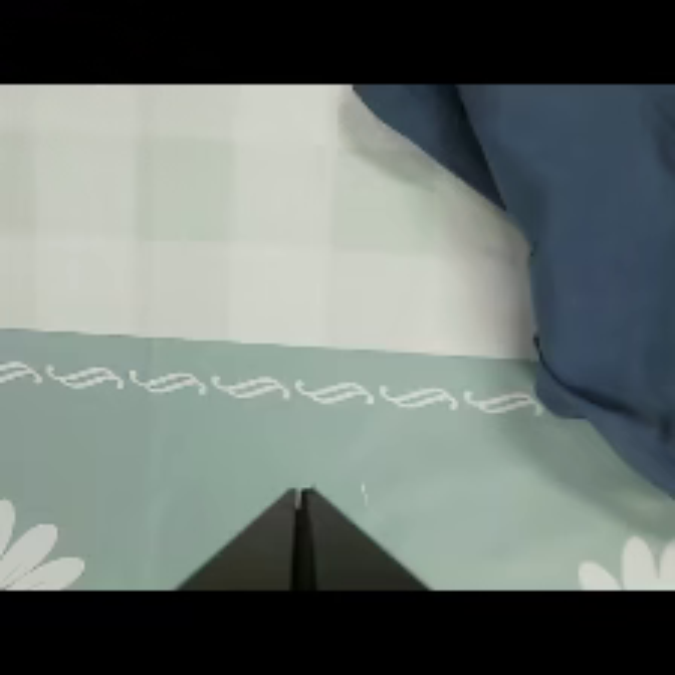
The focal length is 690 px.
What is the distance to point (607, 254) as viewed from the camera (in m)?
0.299

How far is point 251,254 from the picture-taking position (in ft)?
1.023

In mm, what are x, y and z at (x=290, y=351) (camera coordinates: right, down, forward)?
(-1, -11, 322)

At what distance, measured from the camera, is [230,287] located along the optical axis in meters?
0.315

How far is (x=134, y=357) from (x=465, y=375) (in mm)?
156

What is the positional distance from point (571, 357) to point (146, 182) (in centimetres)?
20.4

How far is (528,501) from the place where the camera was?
0.331 metres

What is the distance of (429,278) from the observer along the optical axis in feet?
1.031

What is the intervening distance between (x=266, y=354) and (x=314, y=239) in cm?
5.7

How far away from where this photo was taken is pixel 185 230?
0.310 m

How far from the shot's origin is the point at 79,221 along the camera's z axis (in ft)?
1.013

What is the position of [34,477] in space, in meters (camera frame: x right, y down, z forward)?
(-0.125, 0.050, 0.335)

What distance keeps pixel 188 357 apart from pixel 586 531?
0.210m

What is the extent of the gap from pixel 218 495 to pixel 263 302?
97 millimetres

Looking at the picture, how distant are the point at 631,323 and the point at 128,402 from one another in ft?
0.762

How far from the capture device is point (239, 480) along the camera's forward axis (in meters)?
0.335

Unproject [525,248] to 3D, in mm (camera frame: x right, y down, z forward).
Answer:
(106, -57, 314)

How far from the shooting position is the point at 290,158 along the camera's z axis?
11.95 inches
